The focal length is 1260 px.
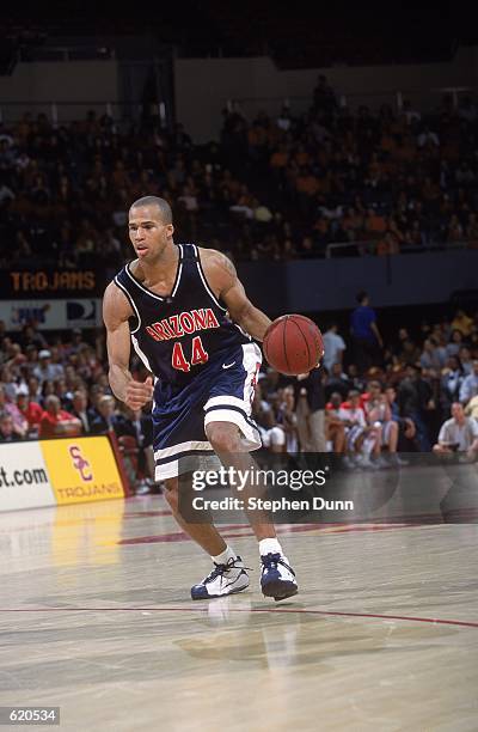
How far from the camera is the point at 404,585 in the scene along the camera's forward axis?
7004 millimetres

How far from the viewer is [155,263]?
23.1ft

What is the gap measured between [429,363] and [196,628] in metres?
17.2

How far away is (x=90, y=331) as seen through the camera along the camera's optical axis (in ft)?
73.9

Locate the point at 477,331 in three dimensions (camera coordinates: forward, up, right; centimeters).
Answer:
(2489, 67, 470)

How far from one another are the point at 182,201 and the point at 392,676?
70.1 ft

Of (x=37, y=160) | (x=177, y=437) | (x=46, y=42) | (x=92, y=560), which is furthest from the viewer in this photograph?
(x=46, y=42)

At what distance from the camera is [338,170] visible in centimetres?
2847

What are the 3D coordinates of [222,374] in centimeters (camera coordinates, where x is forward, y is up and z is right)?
(704, -5, -9)

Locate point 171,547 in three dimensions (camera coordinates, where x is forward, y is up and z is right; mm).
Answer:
(10109, -1450, -541)

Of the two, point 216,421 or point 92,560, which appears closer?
point 216,421

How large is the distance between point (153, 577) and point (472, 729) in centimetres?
448

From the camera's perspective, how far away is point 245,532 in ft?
36.7

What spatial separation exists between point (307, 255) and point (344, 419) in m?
7.01

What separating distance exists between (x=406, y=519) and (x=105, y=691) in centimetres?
726

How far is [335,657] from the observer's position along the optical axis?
5.05 meters

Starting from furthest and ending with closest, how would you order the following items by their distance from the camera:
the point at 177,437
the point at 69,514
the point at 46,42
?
the point at 46,42 > the point at 69,514 > the point at 177,437

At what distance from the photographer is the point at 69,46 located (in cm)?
3031

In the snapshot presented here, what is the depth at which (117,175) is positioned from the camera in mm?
25312

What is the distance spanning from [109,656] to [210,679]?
0.73 m

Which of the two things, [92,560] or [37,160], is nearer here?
[92,560]

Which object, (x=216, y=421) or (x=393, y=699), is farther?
(x=216, y=421)

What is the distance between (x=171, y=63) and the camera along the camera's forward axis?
31.0 metres
